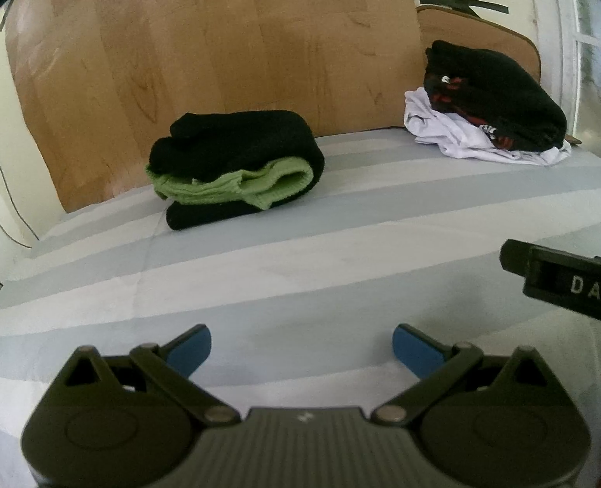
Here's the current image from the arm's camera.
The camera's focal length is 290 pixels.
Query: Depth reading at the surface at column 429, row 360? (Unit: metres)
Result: 0.098 m
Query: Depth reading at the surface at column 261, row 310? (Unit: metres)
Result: 0.183 m
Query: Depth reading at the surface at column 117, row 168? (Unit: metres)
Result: 0.474 m
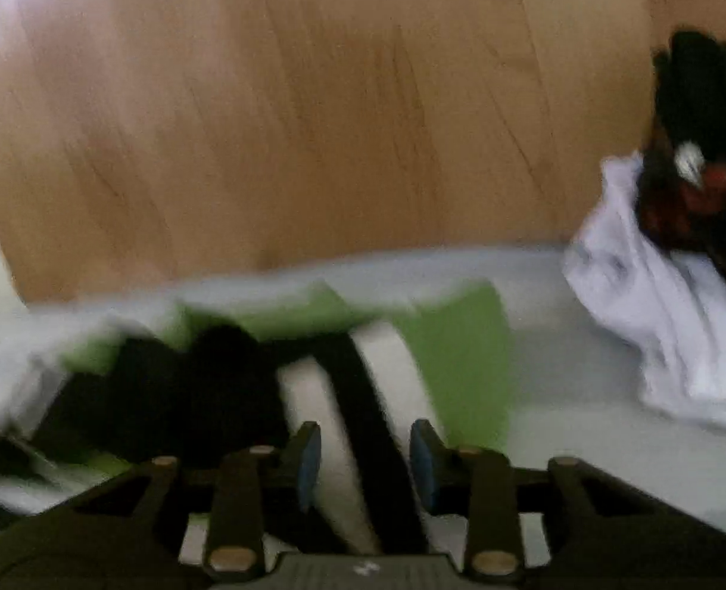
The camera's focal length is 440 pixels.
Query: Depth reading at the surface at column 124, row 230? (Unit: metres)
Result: 0.353 m
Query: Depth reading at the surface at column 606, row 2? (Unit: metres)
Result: 0.222 m
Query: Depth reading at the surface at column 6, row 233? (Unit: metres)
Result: 0.364 m
